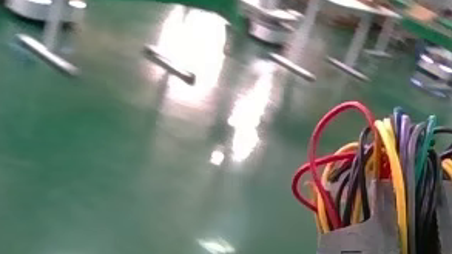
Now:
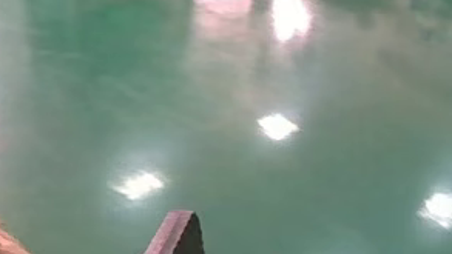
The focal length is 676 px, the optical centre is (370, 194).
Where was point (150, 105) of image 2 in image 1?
[95, 225]
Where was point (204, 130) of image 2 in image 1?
out of view
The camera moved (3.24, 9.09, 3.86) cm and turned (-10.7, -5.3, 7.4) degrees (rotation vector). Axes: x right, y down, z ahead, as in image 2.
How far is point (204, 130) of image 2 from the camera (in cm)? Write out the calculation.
Match in image 1: out of view, so can't triangulate
Estimated depth ≈ 237.2 cm
